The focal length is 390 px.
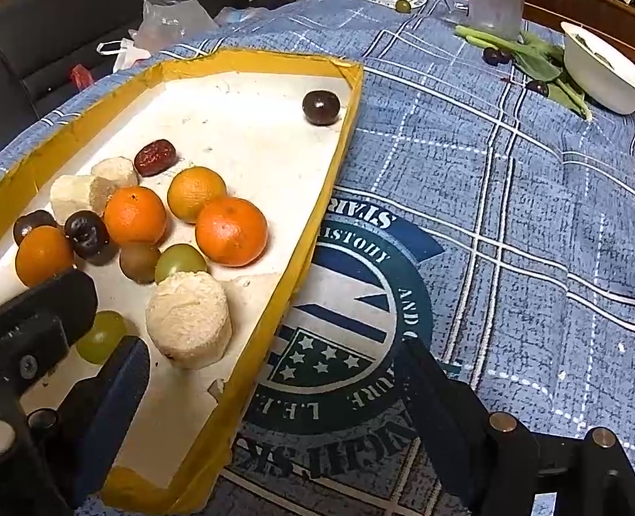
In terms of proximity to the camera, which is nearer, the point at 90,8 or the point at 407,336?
the point at 407,336

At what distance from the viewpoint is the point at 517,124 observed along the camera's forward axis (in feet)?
0.899

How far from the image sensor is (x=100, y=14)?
769 mm

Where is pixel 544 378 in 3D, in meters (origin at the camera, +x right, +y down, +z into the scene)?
(0.109, 0.058, 0.155)

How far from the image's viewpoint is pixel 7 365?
5.1 cm

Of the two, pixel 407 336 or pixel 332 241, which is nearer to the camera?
pixel 407 336

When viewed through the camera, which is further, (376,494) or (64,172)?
(64,172)

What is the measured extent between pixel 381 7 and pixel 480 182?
0.398m

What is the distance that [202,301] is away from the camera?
5.84 inches

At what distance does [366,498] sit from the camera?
0.126m

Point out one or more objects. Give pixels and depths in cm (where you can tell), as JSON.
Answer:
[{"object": "yellow-rimmed white tray", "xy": [313, 218], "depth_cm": 15.5}, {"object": "white bowl", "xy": [609, 76]}]

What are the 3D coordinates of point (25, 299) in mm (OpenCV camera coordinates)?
(-62, 10, 66)

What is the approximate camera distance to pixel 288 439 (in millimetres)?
143

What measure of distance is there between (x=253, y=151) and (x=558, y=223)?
0.214 meters

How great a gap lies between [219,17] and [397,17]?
26.92 inches

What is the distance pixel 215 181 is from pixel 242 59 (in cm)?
14.3

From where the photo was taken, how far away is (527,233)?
0.706 ft

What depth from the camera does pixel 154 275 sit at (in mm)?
175
